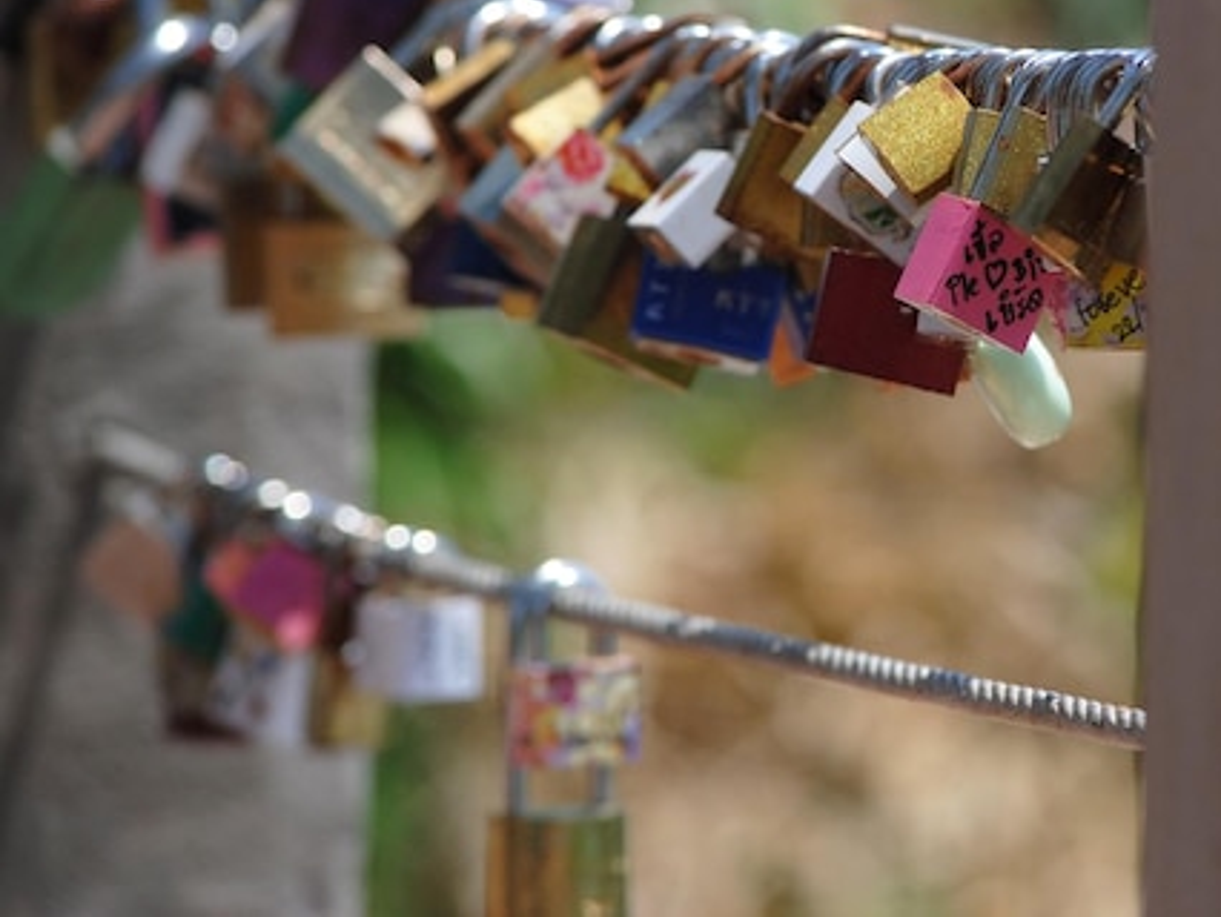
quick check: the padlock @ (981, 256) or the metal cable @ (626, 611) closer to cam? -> the padlock
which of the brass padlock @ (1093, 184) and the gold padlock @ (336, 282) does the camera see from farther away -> the gold padlock
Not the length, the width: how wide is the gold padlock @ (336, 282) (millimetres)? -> 37 millimetres
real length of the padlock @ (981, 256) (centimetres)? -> 5.9 centimetres
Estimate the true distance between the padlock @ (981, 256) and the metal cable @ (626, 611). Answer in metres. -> 0.232 metres
